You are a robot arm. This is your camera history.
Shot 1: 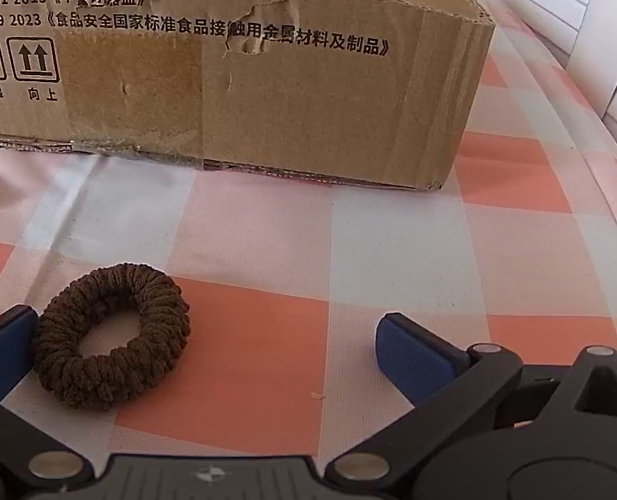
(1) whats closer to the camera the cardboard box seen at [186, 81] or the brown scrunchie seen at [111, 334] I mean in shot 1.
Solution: The brown scrunchie, it seems.
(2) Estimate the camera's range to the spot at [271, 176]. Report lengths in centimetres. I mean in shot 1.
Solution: Somewhere near 20.7 cm.
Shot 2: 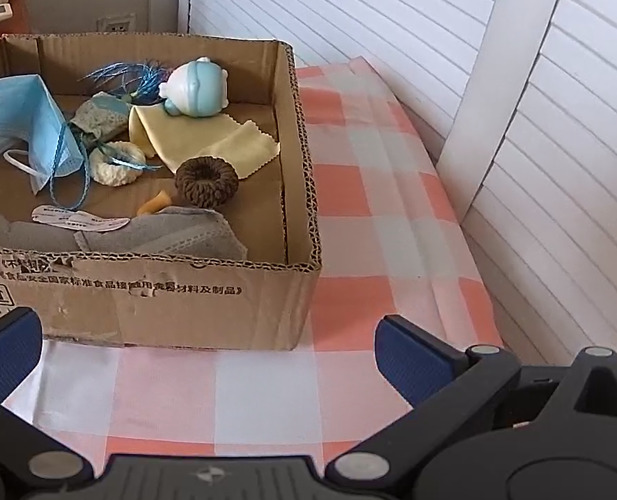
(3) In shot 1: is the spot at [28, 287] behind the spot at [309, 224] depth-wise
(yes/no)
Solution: no
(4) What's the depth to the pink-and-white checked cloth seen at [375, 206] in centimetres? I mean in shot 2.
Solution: Somewhere near 39.2 cm.
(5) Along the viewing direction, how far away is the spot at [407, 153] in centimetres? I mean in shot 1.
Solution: 19.1 cm.
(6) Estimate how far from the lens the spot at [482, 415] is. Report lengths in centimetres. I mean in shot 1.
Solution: I'd estimate 7.8 cm.
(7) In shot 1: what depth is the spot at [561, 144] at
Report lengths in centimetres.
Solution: Somewhere near 25.8 cm.
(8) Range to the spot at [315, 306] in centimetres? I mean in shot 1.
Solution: It's 16.8 cm away.
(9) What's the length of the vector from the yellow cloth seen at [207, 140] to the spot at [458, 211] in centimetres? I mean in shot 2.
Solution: Around 22.7 cm.
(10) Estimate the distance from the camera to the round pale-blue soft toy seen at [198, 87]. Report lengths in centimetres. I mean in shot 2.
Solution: Estimated at 37.9 cm.
